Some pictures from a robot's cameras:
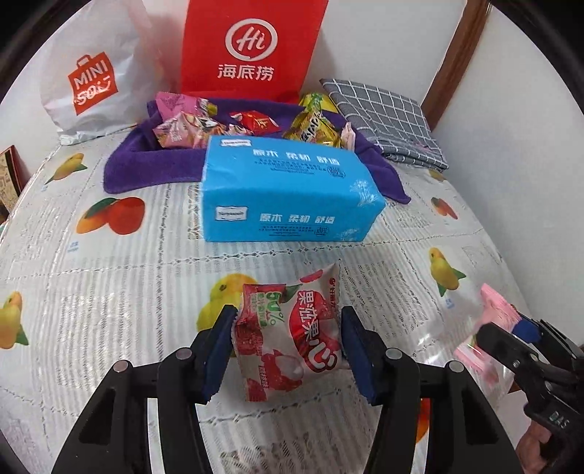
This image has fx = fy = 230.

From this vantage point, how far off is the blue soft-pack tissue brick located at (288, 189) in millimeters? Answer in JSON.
{"value_mm": 157}
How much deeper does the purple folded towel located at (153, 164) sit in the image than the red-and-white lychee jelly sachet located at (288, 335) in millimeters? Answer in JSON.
{"value_mm": 88}
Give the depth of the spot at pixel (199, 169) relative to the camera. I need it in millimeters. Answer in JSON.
{"value_mm": 210}
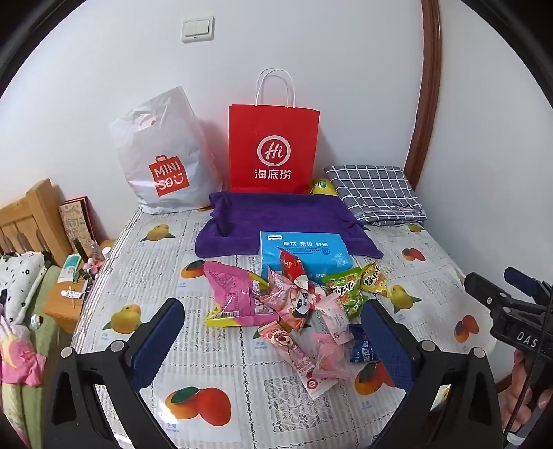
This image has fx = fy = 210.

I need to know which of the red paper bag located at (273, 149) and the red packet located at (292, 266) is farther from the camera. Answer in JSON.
{"value": "red paper bag"}
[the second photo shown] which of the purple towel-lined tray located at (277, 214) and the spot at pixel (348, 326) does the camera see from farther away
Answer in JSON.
{"value": "purple towel-lined tray located at (277, 214)"}
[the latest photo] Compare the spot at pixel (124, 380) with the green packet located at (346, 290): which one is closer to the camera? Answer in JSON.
{"value": "spot at pixel (124, 380)"}
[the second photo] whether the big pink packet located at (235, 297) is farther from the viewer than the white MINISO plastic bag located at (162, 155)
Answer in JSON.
{"value": false}
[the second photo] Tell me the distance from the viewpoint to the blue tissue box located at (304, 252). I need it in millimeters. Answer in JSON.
{"value_mm": 347}
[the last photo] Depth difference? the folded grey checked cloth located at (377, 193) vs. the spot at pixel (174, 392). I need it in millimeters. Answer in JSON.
{"value_mm": 427}
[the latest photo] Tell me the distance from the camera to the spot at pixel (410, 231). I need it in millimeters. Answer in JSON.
{"value_mm": 547}
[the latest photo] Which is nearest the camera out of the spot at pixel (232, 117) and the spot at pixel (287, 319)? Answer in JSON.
{"value": "spot at pixel (287, 319)"}
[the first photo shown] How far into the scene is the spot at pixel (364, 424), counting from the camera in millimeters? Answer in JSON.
{"value_mm": 118}
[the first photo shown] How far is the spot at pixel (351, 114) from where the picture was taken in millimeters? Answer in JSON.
{"value_mm": 361}
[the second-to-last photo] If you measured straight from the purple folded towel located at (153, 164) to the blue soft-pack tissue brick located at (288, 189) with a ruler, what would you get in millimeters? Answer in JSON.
{"value_mm": 149}
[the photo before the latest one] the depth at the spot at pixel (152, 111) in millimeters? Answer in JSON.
{"value_mm": 265}
